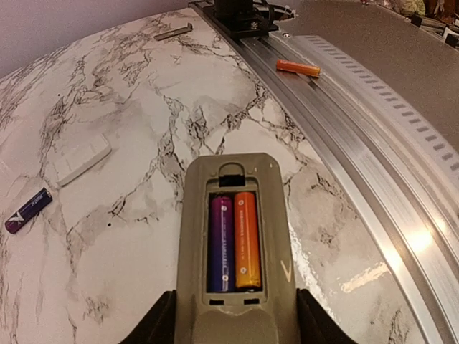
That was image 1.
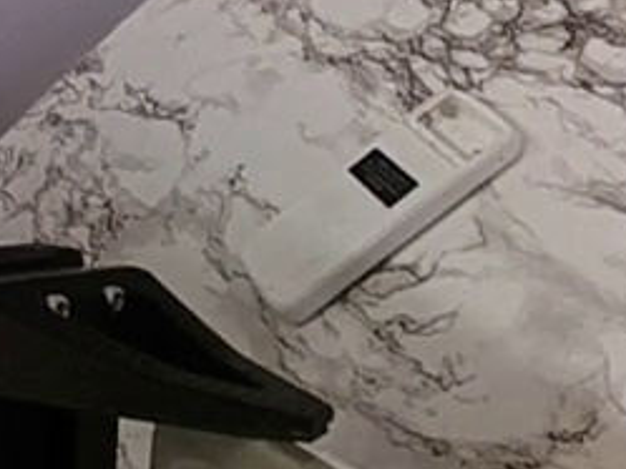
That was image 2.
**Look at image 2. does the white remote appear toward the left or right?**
right

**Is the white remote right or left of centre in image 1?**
left

